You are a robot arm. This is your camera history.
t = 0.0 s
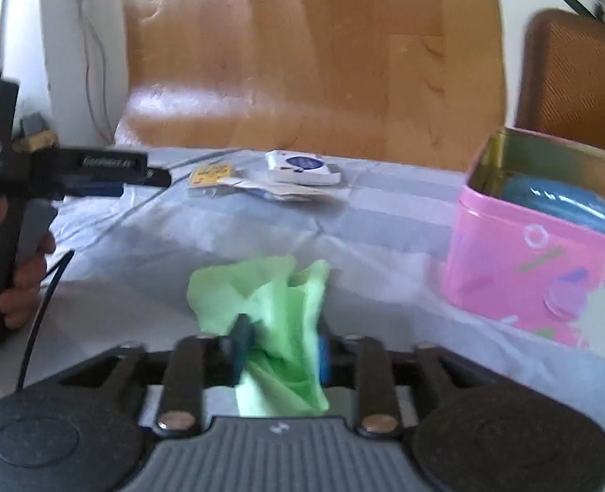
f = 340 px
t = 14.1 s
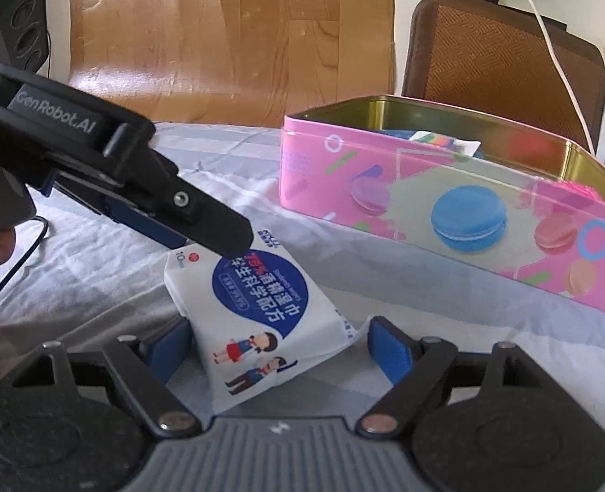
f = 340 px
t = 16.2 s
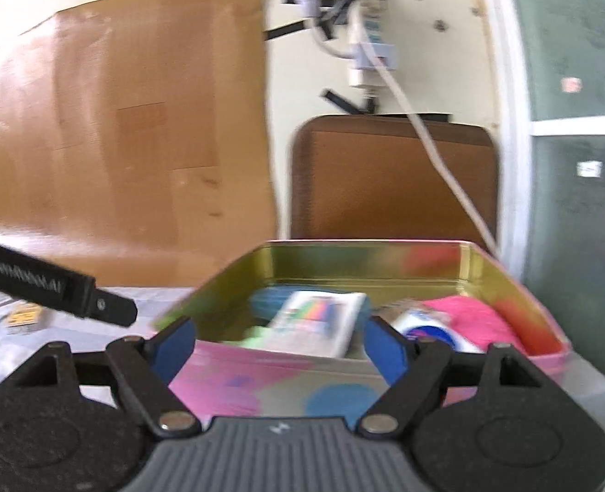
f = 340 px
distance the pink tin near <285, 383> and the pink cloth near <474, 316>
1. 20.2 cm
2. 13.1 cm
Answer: 1. 20.2 cm
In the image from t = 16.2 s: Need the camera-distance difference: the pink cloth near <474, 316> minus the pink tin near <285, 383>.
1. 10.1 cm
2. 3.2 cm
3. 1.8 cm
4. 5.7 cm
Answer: 1. 10.1 cm
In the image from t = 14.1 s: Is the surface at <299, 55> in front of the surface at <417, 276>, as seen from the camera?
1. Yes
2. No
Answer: 2. No
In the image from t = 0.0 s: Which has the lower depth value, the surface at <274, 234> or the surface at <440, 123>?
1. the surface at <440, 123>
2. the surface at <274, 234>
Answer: 2. the surface at <274, 234>
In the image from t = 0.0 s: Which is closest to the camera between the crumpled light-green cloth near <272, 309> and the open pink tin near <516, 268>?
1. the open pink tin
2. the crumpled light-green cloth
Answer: 2. the crumpled light-green cloth
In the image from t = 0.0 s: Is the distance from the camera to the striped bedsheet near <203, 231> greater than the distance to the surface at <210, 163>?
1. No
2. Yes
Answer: 1. No
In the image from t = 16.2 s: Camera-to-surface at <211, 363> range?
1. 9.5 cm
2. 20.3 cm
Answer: 2. 20.3 cm
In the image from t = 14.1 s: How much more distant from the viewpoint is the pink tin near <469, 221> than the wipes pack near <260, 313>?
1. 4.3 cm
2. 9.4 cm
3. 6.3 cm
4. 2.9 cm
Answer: 3. 6.3 cm
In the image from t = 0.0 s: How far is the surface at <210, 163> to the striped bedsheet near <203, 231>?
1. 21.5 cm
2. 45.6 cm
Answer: 1. 21.5 cm
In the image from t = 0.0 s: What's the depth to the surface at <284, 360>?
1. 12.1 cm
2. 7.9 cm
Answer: 1. 12.1 cm
